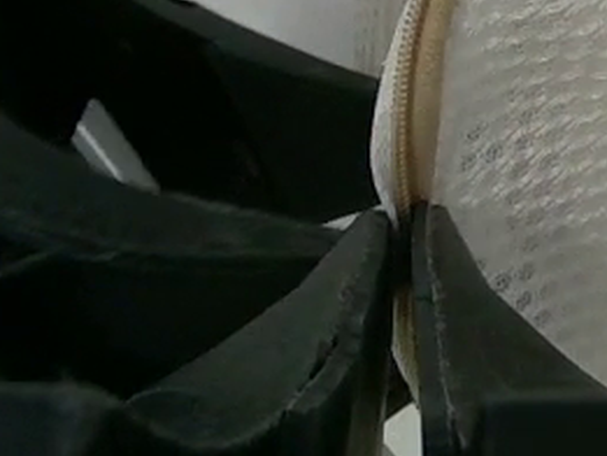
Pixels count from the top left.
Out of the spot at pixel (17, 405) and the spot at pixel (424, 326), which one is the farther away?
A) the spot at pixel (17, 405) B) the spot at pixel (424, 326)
B)
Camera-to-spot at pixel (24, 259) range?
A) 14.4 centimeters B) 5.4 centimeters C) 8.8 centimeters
A)
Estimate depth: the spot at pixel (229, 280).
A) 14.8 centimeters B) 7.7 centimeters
A)
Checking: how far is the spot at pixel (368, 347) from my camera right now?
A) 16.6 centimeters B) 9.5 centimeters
B)
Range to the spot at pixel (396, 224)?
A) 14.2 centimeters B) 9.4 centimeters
A)
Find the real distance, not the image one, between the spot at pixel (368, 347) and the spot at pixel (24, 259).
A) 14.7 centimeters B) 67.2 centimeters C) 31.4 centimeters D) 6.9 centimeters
D)
